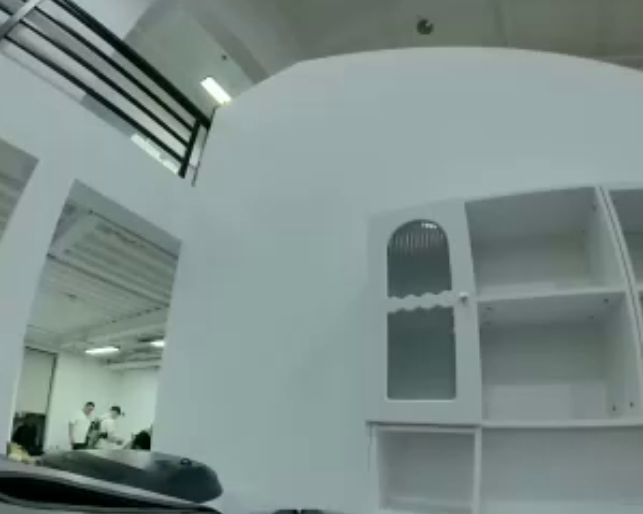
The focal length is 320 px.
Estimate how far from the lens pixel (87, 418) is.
436 centimeters
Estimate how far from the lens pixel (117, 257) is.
246 centimeters
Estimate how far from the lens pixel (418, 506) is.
77 centimeters
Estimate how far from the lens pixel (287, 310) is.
139 centimeters
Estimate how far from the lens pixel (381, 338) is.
88 centimeters
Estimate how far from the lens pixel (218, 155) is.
236 centimeters
